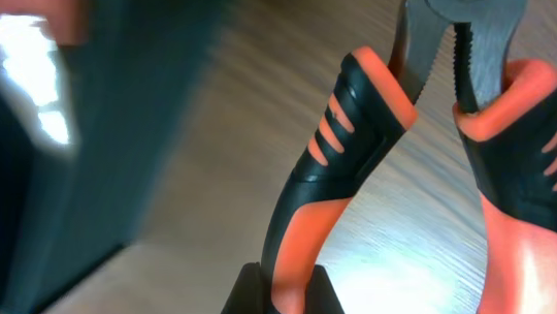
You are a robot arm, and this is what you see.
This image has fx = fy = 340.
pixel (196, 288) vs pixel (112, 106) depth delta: 35 millimetres
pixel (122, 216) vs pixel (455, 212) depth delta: 53 millimetres
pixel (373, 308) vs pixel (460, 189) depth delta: 34 millimetres
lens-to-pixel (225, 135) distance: 192 millimetres
